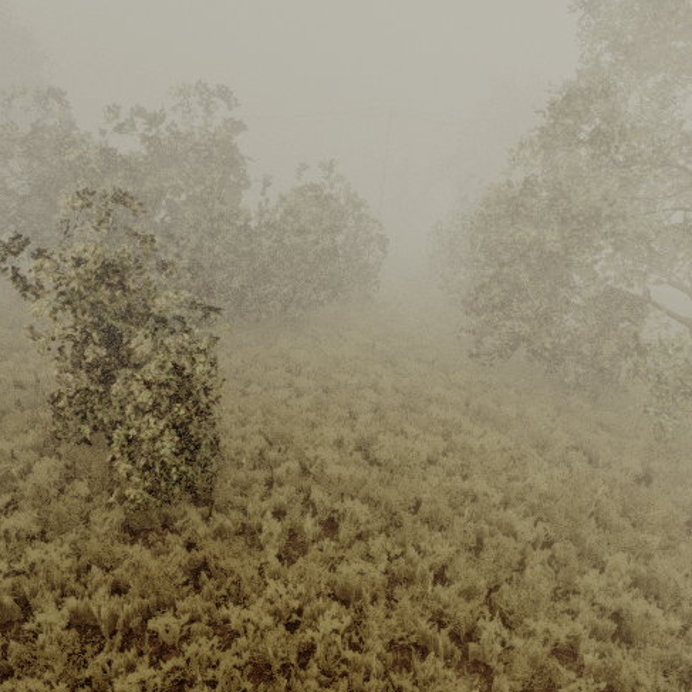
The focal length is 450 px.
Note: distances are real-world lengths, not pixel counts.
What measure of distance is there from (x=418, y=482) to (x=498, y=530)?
161 cm

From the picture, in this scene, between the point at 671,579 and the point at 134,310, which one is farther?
the point at 134,310

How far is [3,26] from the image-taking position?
29818 mm

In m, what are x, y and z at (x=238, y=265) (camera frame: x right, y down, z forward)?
(-3.64, -2.70, 15.60)

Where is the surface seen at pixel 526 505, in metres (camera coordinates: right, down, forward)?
(3.17, 2.80, 7.79)

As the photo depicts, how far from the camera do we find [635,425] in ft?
37.3

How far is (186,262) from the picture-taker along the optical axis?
459 inches

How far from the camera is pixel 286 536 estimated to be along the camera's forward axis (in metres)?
6.67

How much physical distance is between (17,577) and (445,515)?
18.9 feet

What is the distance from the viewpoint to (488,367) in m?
13.9

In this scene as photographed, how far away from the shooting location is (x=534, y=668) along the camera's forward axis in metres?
5.01

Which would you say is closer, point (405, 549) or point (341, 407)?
point (405, 549)

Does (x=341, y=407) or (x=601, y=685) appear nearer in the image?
(x=601, y=685)

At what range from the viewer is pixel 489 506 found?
26.1 ft

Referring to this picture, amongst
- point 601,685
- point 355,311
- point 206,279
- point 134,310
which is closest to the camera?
point 601,685

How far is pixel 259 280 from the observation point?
618 inches

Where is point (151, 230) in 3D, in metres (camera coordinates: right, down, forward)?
(-6.21, -3.64, 14.84)

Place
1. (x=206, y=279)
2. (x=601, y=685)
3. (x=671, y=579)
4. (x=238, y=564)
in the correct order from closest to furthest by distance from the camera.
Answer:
(x=601, y=685), (x=238, y=564), (x=671, y=579), (x=206, y=279)

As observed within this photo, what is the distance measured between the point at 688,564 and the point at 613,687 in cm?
239

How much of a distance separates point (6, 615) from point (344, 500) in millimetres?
4426

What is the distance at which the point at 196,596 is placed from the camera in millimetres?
5540

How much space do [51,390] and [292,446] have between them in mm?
5877
